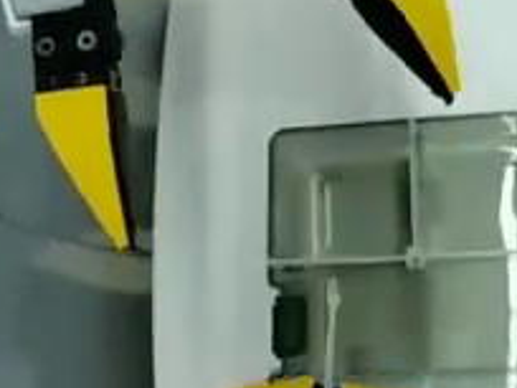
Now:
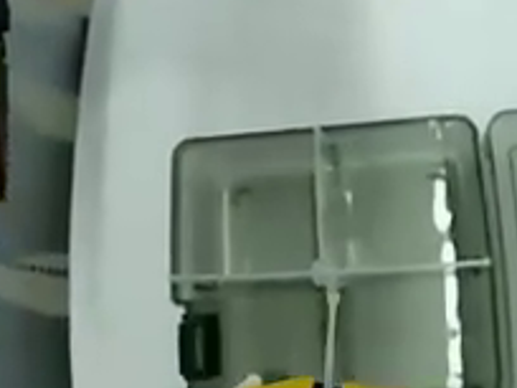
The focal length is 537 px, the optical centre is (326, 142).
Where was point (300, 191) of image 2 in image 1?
[388, 179]
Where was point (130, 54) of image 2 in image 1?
[213, 43]
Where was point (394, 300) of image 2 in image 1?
[473, 283]
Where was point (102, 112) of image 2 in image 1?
[196, 104]
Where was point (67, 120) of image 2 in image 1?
[151, 108]
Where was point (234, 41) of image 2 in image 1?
[317, 32]
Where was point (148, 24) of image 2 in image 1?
[230, 13]
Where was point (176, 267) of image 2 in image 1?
[271, 251]
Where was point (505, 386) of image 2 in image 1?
out of view
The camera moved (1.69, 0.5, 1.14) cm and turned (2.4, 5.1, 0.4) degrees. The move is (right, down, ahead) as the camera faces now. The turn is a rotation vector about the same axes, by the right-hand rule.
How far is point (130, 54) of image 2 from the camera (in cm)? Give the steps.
Match in image 1: (213, 43)
Lens distortion: too large to triangulate
Depth by eye ~ 27.2 cm
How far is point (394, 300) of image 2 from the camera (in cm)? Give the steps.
Match in image 1: (473, 283)
Lens distortion: too large to triangulate
Depth by eye ~ 21.5 cm
